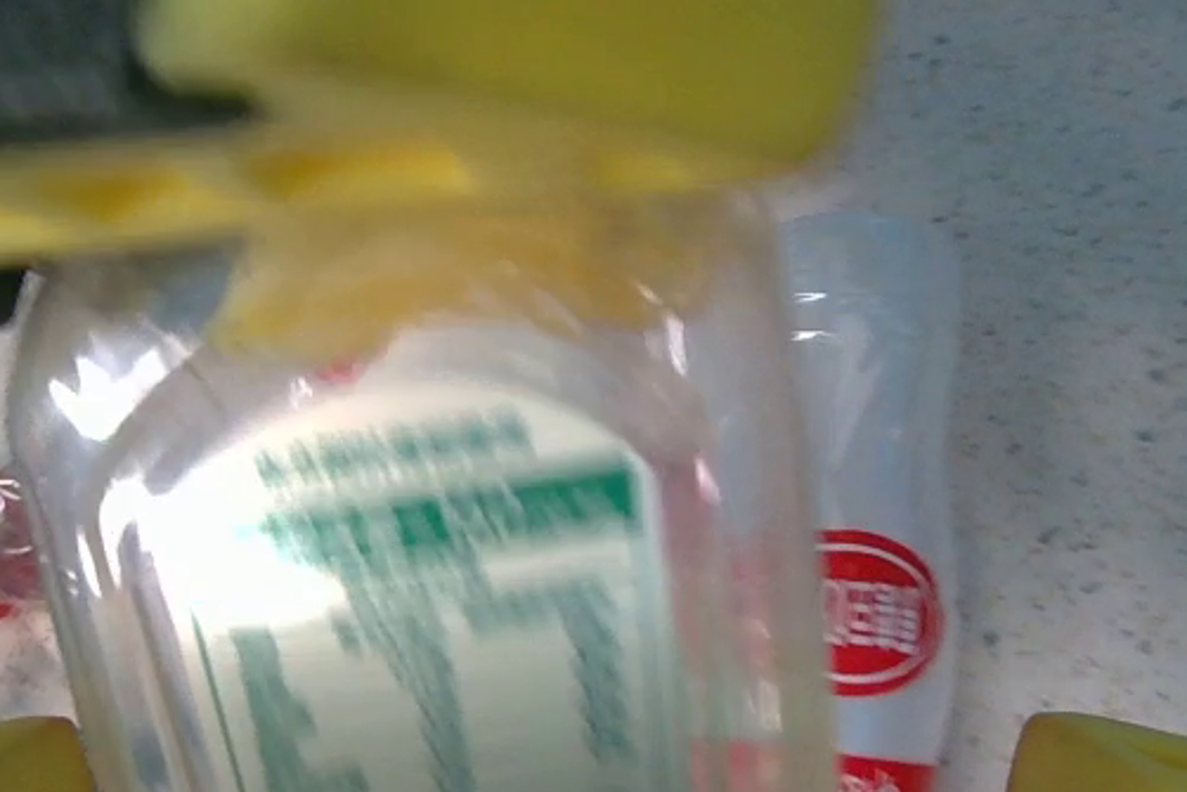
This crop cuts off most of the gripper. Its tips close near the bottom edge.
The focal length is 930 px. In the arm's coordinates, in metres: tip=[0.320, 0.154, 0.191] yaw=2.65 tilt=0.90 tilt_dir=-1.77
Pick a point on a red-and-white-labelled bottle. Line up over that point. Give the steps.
Red-and-white-labelled bottle: pixel (873, 627)
Going straight down, the gripper lands at: (773, 781)
Offset right in the picture ≈ 0.031 m
Offset up in the picture ≈ 0.031 m
Picture right, in the arm's axes = (cos(yaw), sin(yaw)) = (cos(2.65), sin(2.65)) = (-0.882, 0.472)
Picture up, in the arm's axes = (-sin(yaw), cos(yaw)) = (-0.472, -0.882)
Move = offset right * picture right + offset up * picture up = 0.031 * (-0.882, 0.472) + 0.031 * (-0.472, -0.882) = (-0.042, -0.013) m
Goal = tip + move = (0.320, 0.154) + (-0.042, -0.013) = (0.278, 0.141) m
Distance to move = sqrt((-0.042)^2 + (-0.013)^2) = 0.044 m
Lined up to begin with (within 0.02 m)? 0.044 >= 0.02, so no
